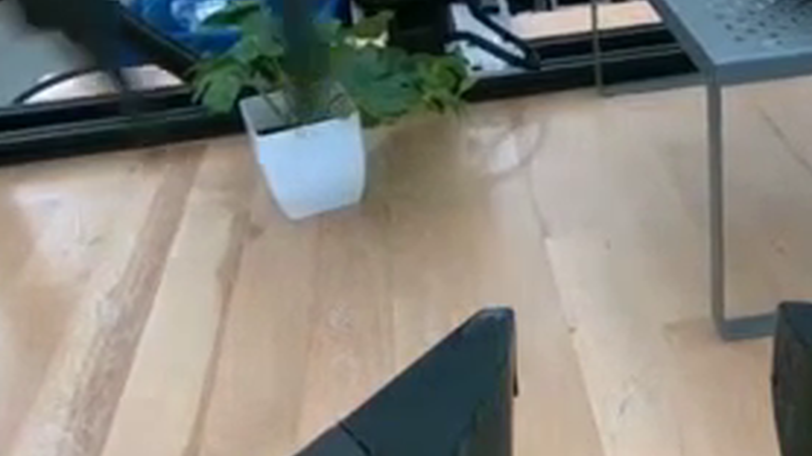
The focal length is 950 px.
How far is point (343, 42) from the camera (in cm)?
59.7
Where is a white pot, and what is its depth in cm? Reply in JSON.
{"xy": [311, 156], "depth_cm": 59.9}
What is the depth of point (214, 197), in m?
0.658
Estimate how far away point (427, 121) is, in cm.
74.5
